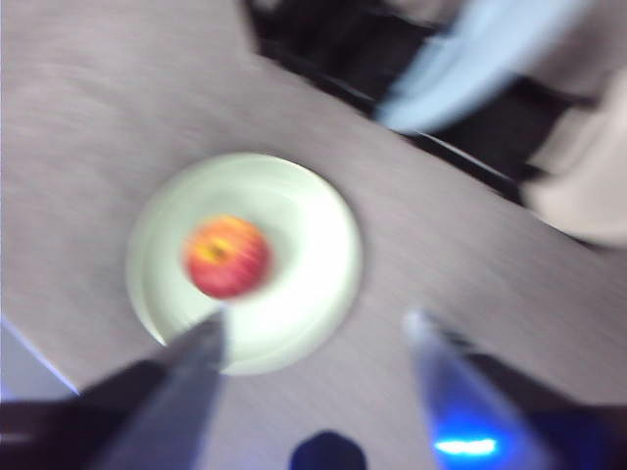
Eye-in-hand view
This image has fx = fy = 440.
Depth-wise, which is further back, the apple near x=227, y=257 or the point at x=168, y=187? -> the point at x=168, y=187
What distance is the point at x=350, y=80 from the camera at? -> ~44.6cm
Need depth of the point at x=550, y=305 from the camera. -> ~38.7cm
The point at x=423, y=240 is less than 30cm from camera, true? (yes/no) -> no
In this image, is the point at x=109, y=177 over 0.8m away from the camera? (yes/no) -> no
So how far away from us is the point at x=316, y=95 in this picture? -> ~46.4cm
